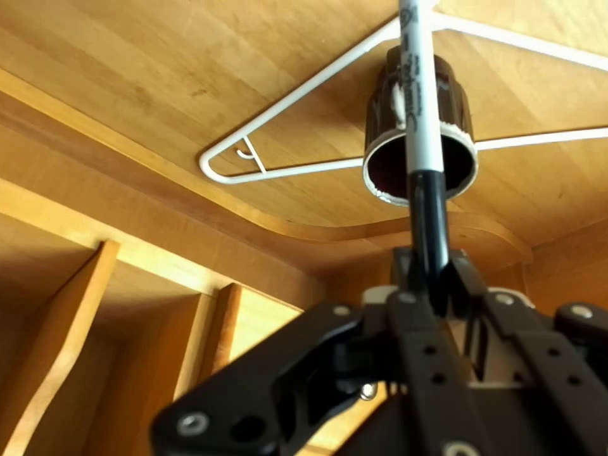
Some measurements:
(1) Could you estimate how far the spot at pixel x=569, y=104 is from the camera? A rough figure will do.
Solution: 13in
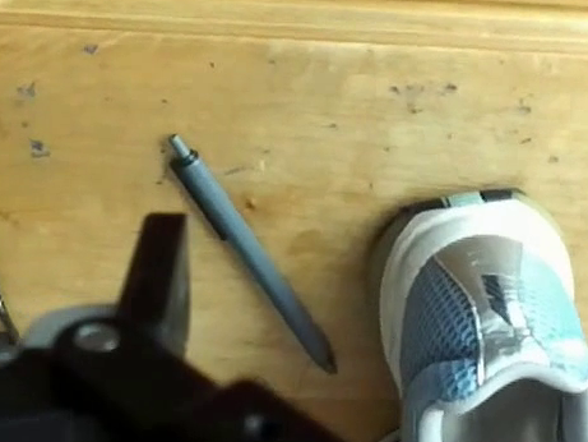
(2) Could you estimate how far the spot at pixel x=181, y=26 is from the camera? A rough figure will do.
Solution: 14in
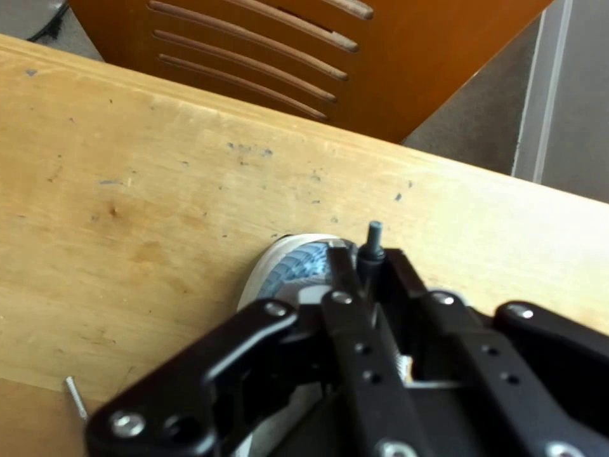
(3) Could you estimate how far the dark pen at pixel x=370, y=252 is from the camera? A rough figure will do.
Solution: 6in
